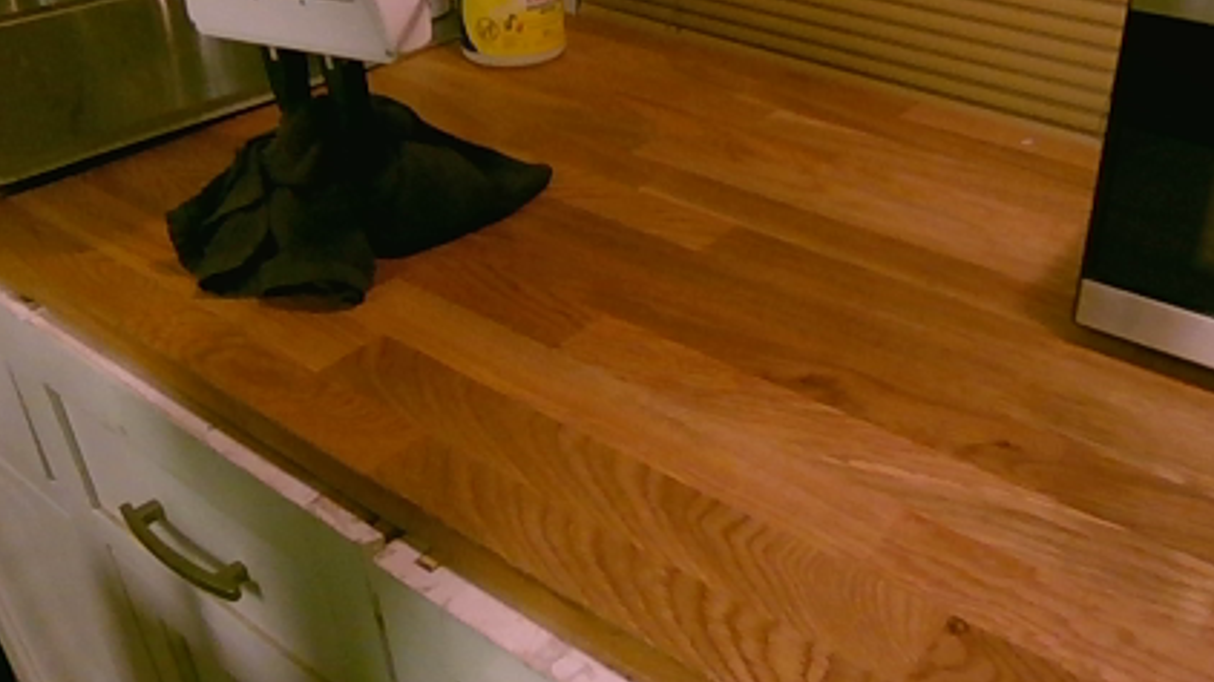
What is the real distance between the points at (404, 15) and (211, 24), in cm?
17.6
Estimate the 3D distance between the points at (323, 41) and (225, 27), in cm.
9.6
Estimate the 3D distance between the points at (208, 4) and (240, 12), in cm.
3.2
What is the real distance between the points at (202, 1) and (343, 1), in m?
0.141
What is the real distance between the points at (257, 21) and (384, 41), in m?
0.118
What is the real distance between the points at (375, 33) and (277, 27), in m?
0.092
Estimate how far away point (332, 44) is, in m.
0.750
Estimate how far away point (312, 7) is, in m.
0.743
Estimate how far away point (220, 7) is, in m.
0.789
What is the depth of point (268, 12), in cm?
76.6
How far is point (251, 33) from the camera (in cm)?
78.5
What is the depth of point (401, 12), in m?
0.722
